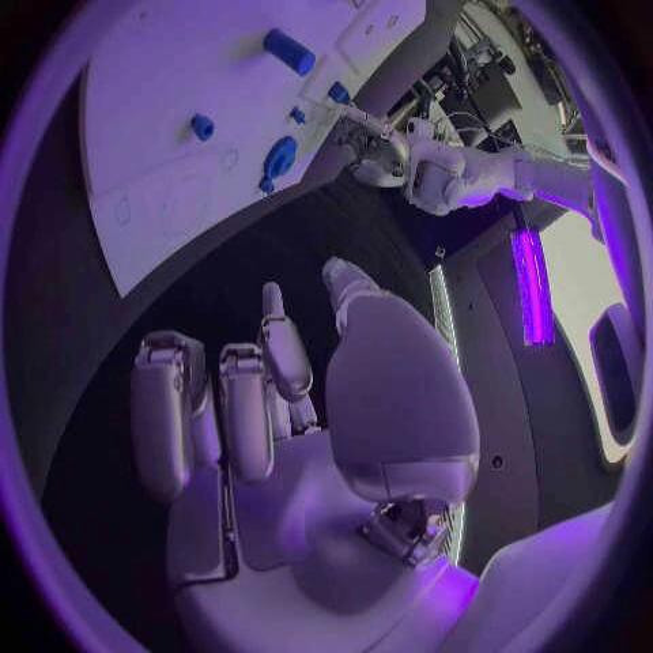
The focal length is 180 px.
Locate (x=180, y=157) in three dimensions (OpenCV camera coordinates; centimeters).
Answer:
(-11.3, -10.9, 9.7)

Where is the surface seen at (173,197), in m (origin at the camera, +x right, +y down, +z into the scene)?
(-0.137, -0.095, 0.121)

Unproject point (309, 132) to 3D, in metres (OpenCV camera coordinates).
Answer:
(-0.020, -0.257, 0.240)

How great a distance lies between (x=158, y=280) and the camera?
19.3 centimetres

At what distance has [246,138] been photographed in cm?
14.9

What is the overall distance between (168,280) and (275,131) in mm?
226

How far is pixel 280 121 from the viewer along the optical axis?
0.169m

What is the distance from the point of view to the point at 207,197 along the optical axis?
0.168 m

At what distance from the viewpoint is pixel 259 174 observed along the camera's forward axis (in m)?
0.229

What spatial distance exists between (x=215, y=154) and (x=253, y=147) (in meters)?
0.059

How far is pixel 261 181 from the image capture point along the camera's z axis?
244 millimetres

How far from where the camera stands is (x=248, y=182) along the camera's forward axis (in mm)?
220

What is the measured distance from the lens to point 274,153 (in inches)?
8.04

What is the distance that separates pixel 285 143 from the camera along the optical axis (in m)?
0.204
